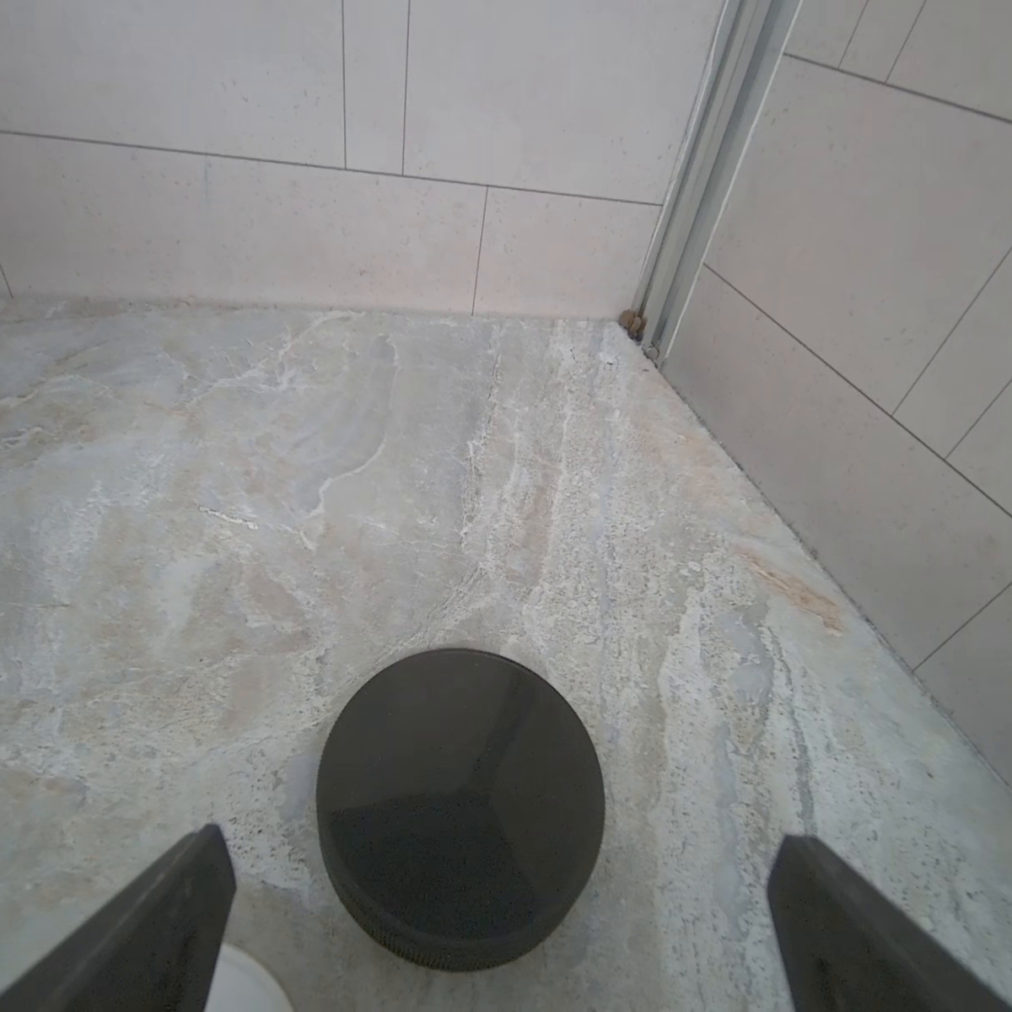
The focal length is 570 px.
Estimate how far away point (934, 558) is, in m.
0.302
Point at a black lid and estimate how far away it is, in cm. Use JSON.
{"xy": [460, 789], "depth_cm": 16.8}
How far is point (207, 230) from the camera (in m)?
0.382
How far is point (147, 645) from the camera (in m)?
0.202
